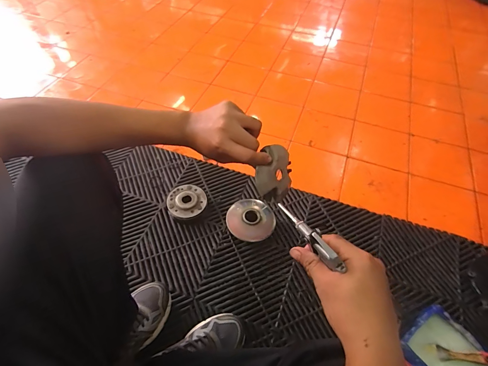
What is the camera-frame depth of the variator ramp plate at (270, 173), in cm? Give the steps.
Edge pixels: (273, 144), (273, 202)
Physical size across the line of sight ≈ 8.7 cm
Size in the image = 202 − 144 = 58 px
Focal length ≈ 280 px
Depth = focal length × physical size / size in the image = 280 × 8.7 / 58 = 42.0 cm
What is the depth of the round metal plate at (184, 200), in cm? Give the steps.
Edge pixels: (166, 202), (207, 202)
Physical size across the line of sight ≈ 12.2 cm
Size in the image = 207 − 166 = 41 px
Depth = focal length × physical size / size in the image = 280 × 12.2 / 41 = 83.3 cm
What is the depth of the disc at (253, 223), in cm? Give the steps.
Edge pixels: (225, 221), (276, 221)
Physical size across the line of sight ≈ 14.4 cm
Size in the image = 276 − 225 = 51 px
Depth = focal length × physical size / size in the image = 280 × 14.4 / 51 = 79.1 cm
